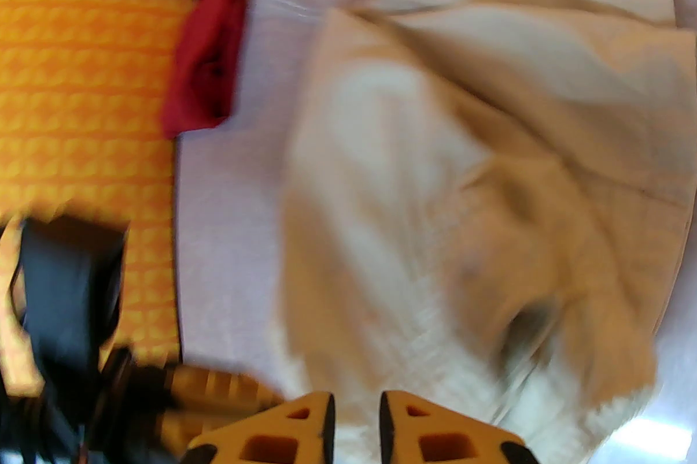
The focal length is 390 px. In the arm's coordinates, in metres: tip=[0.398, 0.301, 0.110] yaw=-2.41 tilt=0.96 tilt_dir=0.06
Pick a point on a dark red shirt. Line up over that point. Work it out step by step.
Dark red shirt: pixel (207, 57)
Where the gripper would land: (520, 315)
Gap right in the picture ≈ -0.320 m
Gap up in the picture ≈ 0.226 m
Picture right, in the arm's axes = (cos(yaw), sin(yaw)) = (cos(-2.41), sin(-2.41)) = (-0.744, -0.668)
Picture up, in the arm's axes = (-sin(yaw), cos(yaw)) = (0.668, -0.744)
Move = gap right · picture right + gap up · picture up = -0.320 · (-0.744, -0.668) + 0.226 · (0.668, -0.744) = (0.389, 0.046) m
Goal = tip + move = (0.398, 0.301) + (0.389, 0.046) = (0.787, 0.347) m
Length of the move = √(0.389² + 0.046²) = 0.392 m
Already lined up (within 0.02 m)? 0.392 ≥ 0.02, so no
